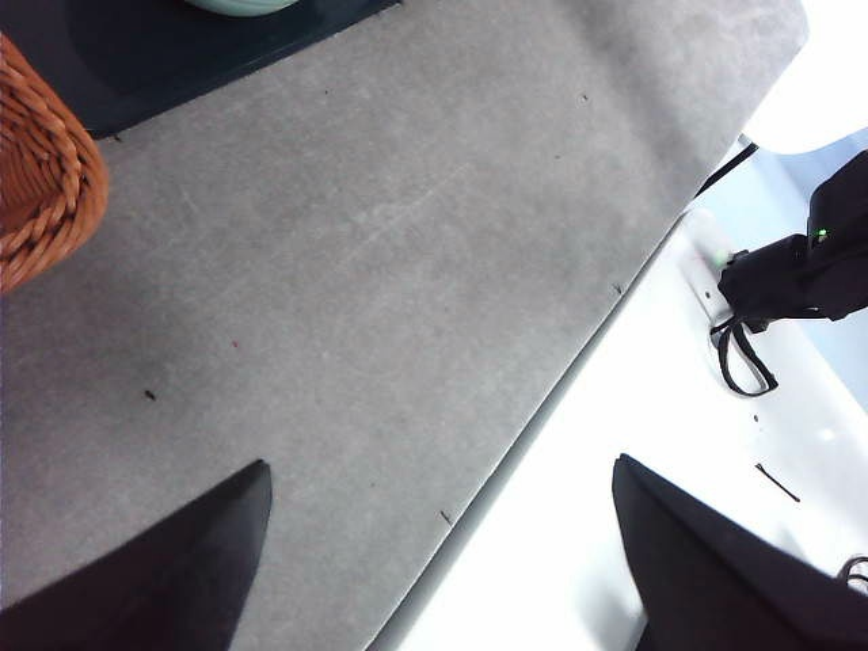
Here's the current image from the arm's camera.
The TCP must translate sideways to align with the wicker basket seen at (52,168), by 14 cm to the left.
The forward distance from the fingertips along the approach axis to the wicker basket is 12 cm.
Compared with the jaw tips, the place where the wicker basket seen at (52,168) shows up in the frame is higher.
